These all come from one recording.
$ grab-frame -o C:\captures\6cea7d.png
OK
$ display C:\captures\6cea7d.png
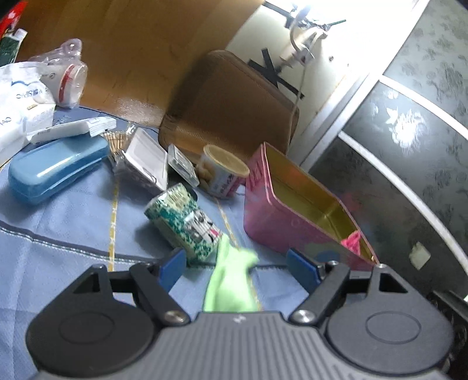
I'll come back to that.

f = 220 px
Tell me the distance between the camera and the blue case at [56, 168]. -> Depth: 14.3 centimeters.
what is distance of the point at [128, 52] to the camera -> Estimated at 34.2 centimeters.
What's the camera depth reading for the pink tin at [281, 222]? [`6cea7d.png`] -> Depth: 29.6 centimeters.
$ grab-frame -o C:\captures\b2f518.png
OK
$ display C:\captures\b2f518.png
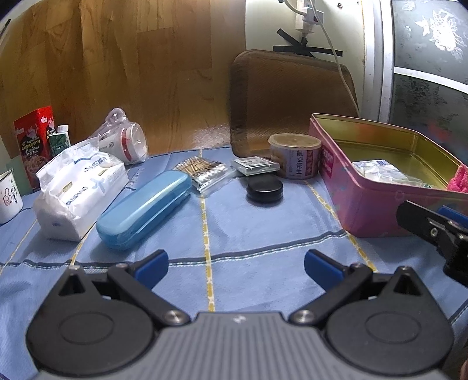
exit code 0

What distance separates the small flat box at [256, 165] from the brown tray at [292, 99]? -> Approximately 28.7 centimeters.
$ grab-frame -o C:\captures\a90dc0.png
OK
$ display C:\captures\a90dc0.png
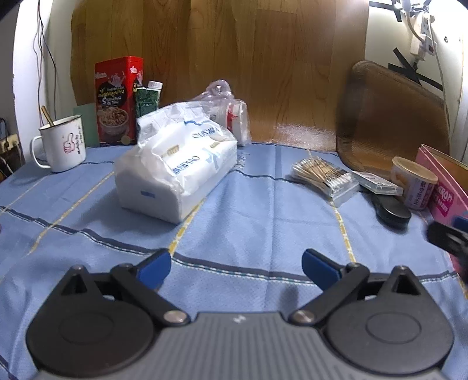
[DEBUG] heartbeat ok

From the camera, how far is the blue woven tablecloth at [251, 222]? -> Approximately 20.8 centimeters.
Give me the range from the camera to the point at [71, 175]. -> I'd estimate 27.0 centimeters.
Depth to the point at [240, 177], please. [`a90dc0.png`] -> Somewhere near 28.3 centimeters.
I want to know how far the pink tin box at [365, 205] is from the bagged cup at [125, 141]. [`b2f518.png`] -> About 43.0 centimeters apart.
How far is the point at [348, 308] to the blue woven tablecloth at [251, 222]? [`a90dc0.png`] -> The distance is about 15.4 centimeters.
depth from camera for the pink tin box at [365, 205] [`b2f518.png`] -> Close to 19.5 centimeters.
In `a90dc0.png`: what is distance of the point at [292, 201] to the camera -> 24.7 centimeters, roughly.
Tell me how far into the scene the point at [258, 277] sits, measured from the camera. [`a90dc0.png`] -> The depth is 15.4 centimeters.
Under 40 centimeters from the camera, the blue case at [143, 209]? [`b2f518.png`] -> yes
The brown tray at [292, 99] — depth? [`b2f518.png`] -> Somewhere near 49.3 centimeters.
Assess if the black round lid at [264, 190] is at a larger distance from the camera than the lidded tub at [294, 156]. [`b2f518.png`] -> no
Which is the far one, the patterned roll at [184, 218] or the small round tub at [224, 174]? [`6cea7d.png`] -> My answer is the small round tub.
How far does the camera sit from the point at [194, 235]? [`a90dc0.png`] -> Roughly 18.5 centimeters.
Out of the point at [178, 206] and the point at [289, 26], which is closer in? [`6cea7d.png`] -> the point at [178, 206]
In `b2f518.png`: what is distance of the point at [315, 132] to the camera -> Its depth is about 37.3 centimeters.
